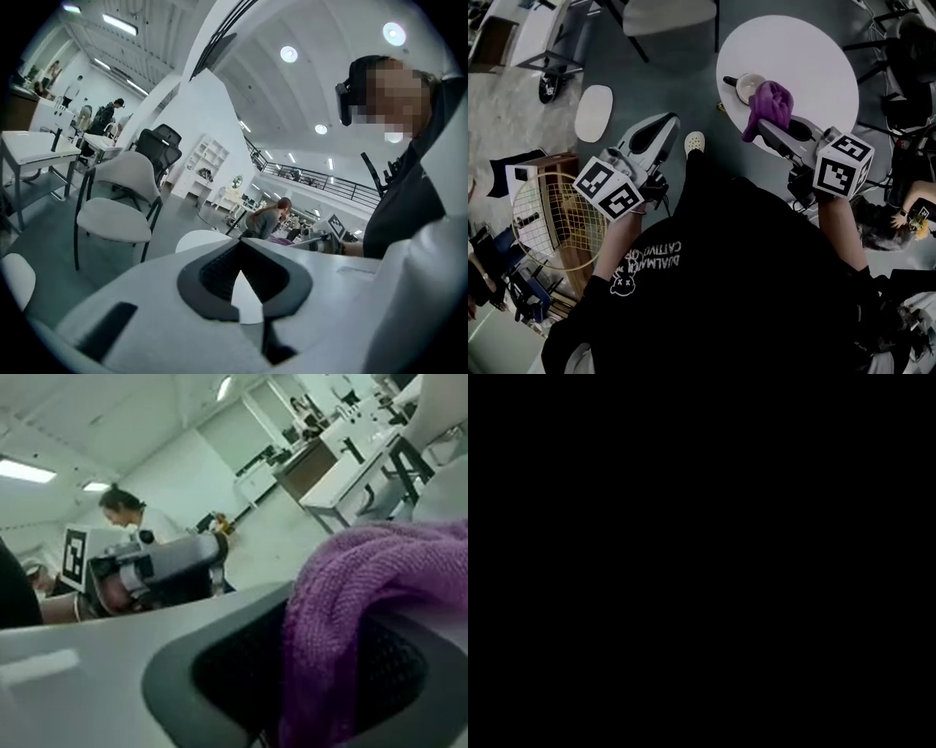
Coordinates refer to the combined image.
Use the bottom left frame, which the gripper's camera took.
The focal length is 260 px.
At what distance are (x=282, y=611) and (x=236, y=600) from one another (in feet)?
0.055

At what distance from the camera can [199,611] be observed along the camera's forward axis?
9.4 cm

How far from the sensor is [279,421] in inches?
159.44

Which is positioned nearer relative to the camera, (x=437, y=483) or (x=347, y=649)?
(x=347, y=649)

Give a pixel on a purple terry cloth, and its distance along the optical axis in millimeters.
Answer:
(412, 564), 77 millimeters

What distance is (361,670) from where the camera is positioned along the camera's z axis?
0.309 ft

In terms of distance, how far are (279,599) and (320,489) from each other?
1.608 meters

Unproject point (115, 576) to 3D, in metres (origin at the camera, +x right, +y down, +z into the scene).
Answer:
(-0.108, 0.018, 0.259)

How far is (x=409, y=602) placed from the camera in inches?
3.26

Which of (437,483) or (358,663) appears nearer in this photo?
(358,663)

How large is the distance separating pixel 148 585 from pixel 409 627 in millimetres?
207

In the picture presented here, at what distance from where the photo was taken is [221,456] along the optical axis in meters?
4.623

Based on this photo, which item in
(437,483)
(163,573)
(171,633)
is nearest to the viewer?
(171,633)

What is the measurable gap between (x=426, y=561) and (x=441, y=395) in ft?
3.335

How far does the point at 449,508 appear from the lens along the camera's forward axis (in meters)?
0.618

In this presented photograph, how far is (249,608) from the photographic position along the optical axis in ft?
0.310

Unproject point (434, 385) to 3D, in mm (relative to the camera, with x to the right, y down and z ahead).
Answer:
(708, -595, 612)

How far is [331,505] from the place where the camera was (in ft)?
4.386
